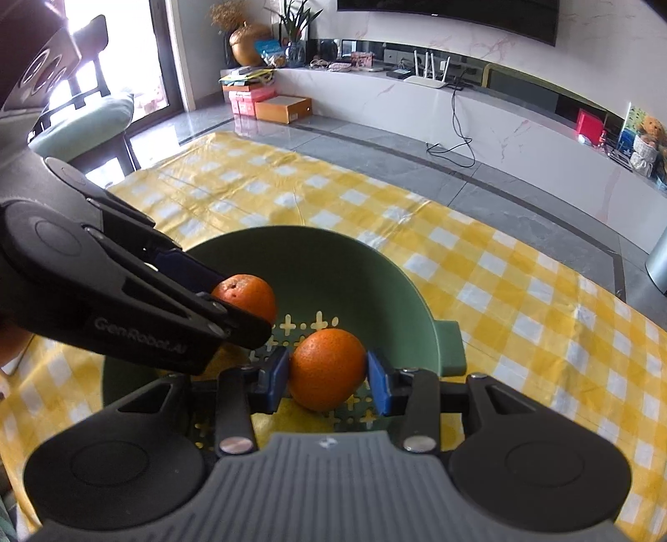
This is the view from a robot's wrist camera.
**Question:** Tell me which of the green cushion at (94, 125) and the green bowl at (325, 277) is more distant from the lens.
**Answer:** The green cushion

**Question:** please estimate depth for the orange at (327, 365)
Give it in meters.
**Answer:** 0.132 m

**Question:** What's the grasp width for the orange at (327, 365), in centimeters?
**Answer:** 4.1 cm

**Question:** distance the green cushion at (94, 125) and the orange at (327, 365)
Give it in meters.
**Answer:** 0.878 m

